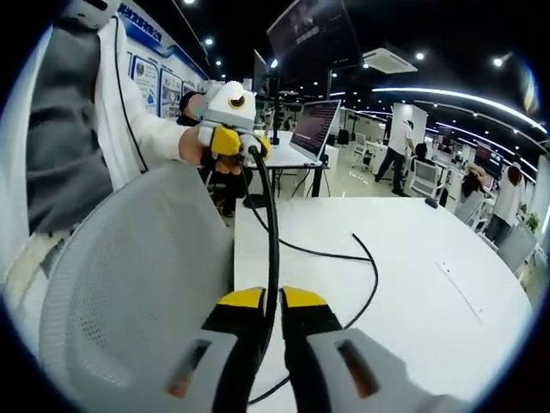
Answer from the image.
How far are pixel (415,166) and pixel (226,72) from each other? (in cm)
About 471.7 cm.
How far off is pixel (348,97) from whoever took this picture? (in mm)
Roughly 4588 mm.
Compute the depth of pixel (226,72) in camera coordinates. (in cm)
I'd say 363.1 cm.
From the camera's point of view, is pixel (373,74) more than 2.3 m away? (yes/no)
yes
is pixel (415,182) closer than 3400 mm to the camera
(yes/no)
yes
